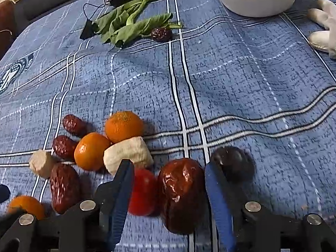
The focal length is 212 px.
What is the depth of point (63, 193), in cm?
13.6
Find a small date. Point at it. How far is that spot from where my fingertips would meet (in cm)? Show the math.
Where the fingertips would meet: pixel (169, 168), depth ≈ 12.9 cm
Small date: pixel (161, 34), depth ≈ 24.9 cm
Ahead = object depth - fingertip depth = 24.9 - 12.9 = 12.0 cm
Right of the fingertips ≈ -0.9 cm
Down from the fingertips ≈ -13.0 cm
Straight-line distance = sqrt(ahead^2 + right^2 + down^2) = sqrt(12.0^2 + (-0.9)^2 + (-13.0)^2) = 17.7 cm
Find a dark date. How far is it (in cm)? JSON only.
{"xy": [232, 162], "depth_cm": 12.5}
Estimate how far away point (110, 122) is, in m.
0.165
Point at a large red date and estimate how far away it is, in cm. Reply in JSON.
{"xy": [181, 195], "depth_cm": 11.2}
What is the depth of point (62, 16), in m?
0.510
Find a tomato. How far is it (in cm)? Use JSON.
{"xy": [142, 197], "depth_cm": 12.1}
